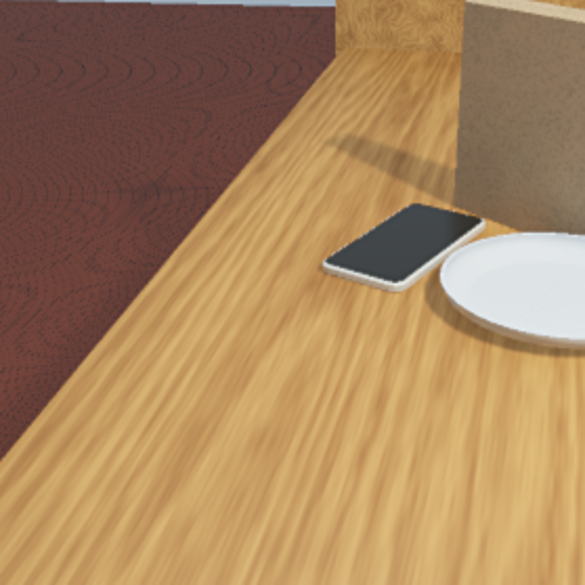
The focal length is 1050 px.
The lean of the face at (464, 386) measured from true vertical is 90°.
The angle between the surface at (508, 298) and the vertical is 90°.
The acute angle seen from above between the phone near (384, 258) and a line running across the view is 55°.
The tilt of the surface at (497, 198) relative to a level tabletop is 90°.
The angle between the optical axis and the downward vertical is 63°.
